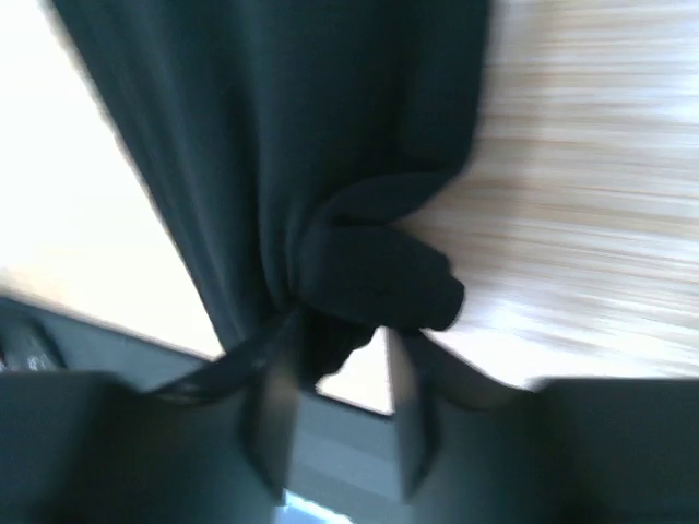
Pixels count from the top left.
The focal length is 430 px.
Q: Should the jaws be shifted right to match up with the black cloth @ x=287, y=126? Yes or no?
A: no
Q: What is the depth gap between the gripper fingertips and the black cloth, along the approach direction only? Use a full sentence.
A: Along the tool axis, the black cloth sits beyond the tool tip by 2.8 centimeters.
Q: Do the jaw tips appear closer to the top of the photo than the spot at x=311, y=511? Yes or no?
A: Yes.
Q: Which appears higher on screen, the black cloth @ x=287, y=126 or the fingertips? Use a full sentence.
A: The black cloth @ x=287, y=126 is higher in the picture.
